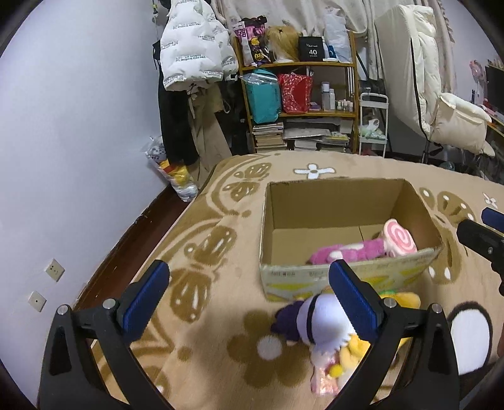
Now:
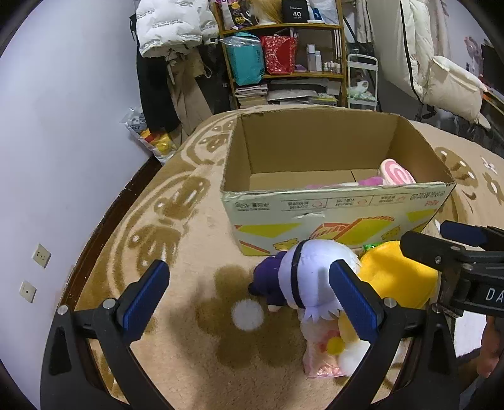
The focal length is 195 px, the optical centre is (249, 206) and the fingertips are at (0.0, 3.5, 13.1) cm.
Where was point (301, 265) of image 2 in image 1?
[314, 314]
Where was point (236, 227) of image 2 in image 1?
[267, 284]
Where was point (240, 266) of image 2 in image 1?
[265, 311]
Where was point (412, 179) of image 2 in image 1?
[410, 238]
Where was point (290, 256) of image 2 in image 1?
[306, 307]
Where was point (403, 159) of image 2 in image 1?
[405, 218]
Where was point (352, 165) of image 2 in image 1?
[360, 221]
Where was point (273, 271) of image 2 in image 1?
[293, 316]
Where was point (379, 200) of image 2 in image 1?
[376, 267]
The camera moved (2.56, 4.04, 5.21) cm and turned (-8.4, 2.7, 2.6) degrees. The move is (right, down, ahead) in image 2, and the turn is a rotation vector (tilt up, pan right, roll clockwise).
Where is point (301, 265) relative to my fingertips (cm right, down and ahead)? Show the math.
Match in image 1: (314, 314)
Lens distortion: too large to triangulate
Depth by eye ≈ 14.6 cm
Right of the camera ≈ 4.1 cm
Down from the camera ≈ 4.7 cm
From the fingertips = (right, down, depth) − fingertips = (4.1, 4.7, 14.6) − (0.0, 3.5, 13.1) = (4.1, 1.2, 1.5) cm
Would the fingertips close on that exact spot? maybe
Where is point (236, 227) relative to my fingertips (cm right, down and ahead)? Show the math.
Match in image 1: (267, 284)
Lens distortion: too large to triangulate
Depth by eye ≈ 17.7 cm
Right of the camera = (x − centre x) × depth ÷ focal length = (236 − 249) × 17.7 ÷ 195 = -1.2 cm
Down from the camera = (y − centre y) × depth ÷ focal length = (227 − 206) × 17.7 ÷ 195 = 1.9 cm
From the fingertips = (right, down, depth) − fingertips = (-1.2, 1.9, 17.7) − (0.0, 3.5, 13.1) = (-1.2, -1.6, 4.6) cm
Would the fingertips close on that exact spot? no
